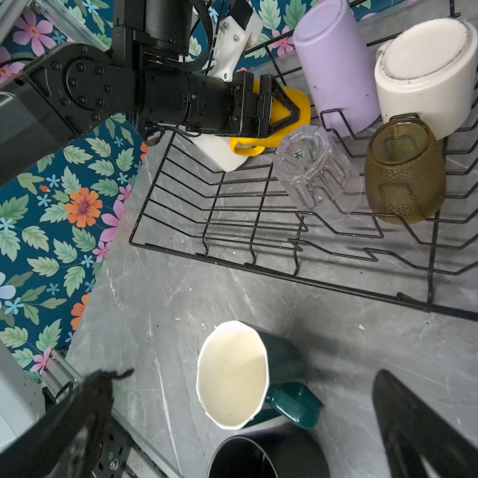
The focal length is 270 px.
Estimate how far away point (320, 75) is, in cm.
30.5
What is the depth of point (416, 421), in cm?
6.9
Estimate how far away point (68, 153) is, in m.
0.723
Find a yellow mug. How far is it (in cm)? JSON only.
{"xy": [238, 148], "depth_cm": 41.9}
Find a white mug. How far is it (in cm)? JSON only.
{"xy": [426, 63], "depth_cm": 24.6}
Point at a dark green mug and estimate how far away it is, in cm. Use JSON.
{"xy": [251, 371], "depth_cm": 32.4}
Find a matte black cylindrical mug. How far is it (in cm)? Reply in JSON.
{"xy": [277, 452], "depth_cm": 22.4}
